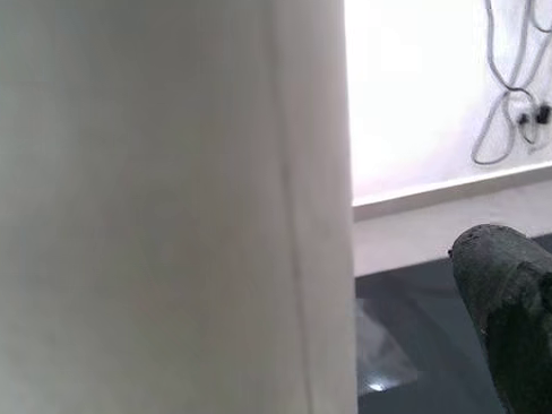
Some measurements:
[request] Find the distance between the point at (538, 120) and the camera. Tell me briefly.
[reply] The point at (538, 120) sits 118.3 centimeters from the camera.
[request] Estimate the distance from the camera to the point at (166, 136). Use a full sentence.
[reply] As far as I can tell, the point at (166, 136) is 4.6 centimeters from the camera.
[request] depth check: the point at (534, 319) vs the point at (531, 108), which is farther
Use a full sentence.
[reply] Of the pair the point at (534, 319) and the point at (531, 108), the one farther out is the point at (531, 108).
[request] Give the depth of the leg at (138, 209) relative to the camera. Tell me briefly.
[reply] The leg at (138, 209) sits 5.0 centimeters from the camera.
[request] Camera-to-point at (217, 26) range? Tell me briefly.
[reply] The point at (217, 26) is at a depth of 4.0 centimeters.
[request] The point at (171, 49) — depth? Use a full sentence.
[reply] The camera is separated from the point at (171, 49) by 4.1 centimeters.
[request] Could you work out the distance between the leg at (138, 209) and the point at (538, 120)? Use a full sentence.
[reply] The actual distance between the leg at (138, 209) and the point at (538, 120) is close to 134.9 centimeters.
